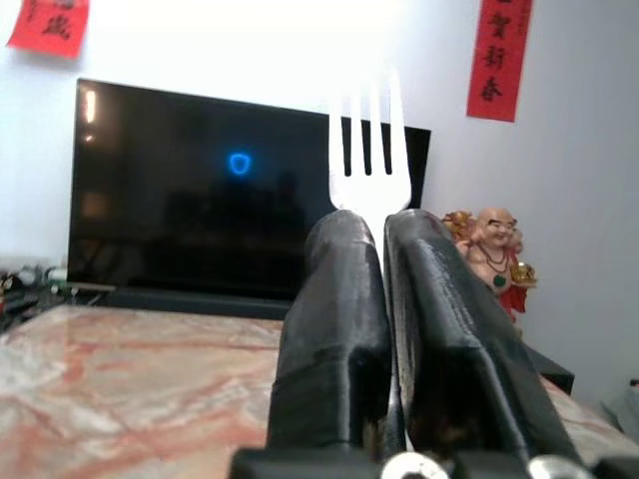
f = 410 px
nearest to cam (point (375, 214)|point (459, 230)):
point (375, 214)
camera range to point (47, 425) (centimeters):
40.6
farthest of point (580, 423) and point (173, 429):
point (580, 423)
